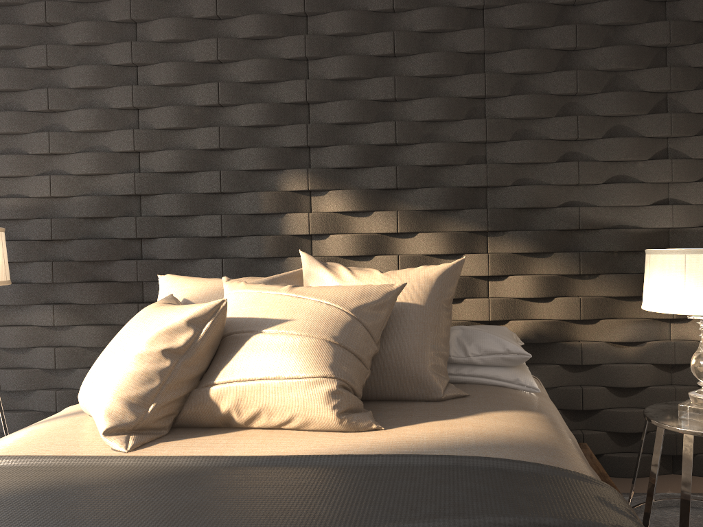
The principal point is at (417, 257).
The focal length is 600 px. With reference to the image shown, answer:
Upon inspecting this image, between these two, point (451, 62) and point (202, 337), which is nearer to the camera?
point (202, 337)

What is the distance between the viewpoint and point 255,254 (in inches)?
107

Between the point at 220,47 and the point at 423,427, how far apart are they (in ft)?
6.50

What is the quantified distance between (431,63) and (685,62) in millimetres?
1110

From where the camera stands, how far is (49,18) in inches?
109

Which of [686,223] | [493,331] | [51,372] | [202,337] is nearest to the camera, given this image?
[202,337]

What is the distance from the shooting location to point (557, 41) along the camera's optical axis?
265cm

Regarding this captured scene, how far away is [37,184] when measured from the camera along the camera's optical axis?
2.79 metres

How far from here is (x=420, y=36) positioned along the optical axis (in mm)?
2697

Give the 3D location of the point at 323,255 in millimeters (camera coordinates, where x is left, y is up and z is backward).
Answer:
(432, 9, -2747)

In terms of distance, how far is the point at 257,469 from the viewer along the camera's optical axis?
134 cm

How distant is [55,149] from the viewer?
2.78 metres

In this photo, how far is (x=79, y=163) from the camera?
277 centimetres

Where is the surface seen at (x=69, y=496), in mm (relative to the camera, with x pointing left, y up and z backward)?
(701, -481, -1215)

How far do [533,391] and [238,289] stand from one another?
110cm

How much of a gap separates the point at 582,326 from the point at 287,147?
1.55m

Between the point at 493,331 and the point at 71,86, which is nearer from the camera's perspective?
the point at 493,331

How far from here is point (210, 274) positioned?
275 centimetres

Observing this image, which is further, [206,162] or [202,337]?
[206,162]

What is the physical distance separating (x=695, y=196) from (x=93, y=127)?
2718 millimetres

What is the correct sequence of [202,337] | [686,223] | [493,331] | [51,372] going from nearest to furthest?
[202,337]
[493,331]
[686,223]
[51,372]

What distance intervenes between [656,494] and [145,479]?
226 centimetres

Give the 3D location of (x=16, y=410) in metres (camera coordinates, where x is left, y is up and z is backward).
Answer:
(1.89, -0.72, -2.84)
